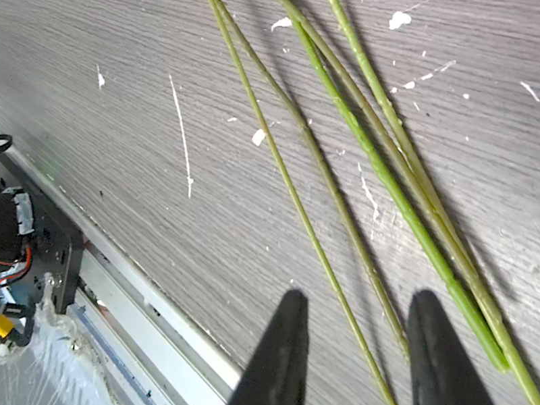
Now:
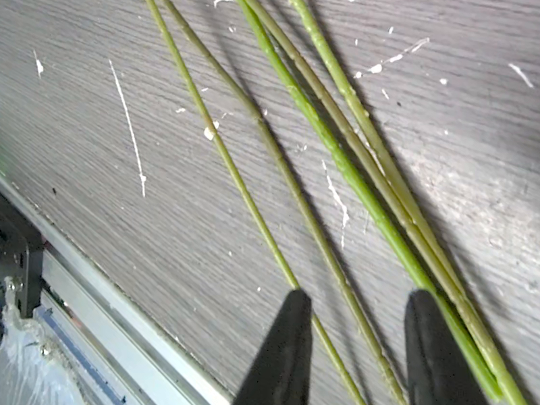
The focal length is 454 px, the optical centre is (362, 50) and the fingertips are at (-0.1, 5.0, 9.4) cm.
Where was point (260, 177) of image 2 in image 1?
[301, 178]
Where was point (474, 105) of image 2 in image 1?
[491, 116]
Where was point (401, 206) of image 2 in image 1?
[426, 202]
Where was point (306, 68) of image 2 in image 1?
[350, 83]
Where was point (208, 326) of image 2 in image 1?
[240, 318]
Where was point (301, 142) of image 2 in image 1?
[340, 147]
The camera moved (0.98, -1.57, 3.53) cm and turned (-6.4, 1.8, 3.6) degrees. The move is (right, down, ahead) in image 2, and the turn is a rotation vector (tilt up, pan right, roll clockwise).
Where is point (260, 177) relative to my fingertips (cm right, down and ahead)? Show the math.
Match in image 1: (301, 178)
Lens distortion: small
Corrected for the turn = (301, 178) rotated by (6.4, -1.8, -3.6) degrees = (295, 129)
Disparity in y = 129 − 177 = -48 px
Pixels from centre = 129 − 50 = 79 px
Depth = (focal length × move down − pixels from centre × move ahead) ÷ disparity = (454 × (-1.57) − 79 × 3.53) ÷ (-48) = (-712.78 − 278.87) ÷ (-48) = -991.65 ÷ (-48) = 20.7 cm
Right of the camera ≈ -4.6 cm
Down from the camera ≈ 5.4 cm
From the fingertips = (right, down, depth) − fingertips = (-4.6, 5.4, 20.7) − (-0.1, 5.0, 9.4) = (-4.5, 0.4, 11.3) cm
Between the fingers? no
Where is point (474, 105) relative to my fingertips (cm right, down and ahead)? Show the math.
Match in image 1: (491, 116)
Lens distortion: small
Corrected for the turn = (491, 116) rotated by (6.4, -1.8, -3.6) degrees = (477, 57)
Disparity in y = 57 − 105 = -48 px
Pixels from centre = 57 − 50 = 7 px
Depth = (focal length × move down − pixels from centre × move ahead) ÷ disparity = (454 × (-1.57) − 7 × 3.53) ÷ (-48) = (-712.78 − 24.71) ÷ (-48) = -737.49 ÷ (-48) = 15.4 cm
Right of the camera ≈ 3.8 cm
Down from the camera ≈ 1.7 cm
From the fingertips = (right, down, depth) − fingertips = (3.8, 1.7, 15.4) − (-0.1, 5.0, 9.4) = (3.9, -3.3, 6.0) cm
Between the fingers? no
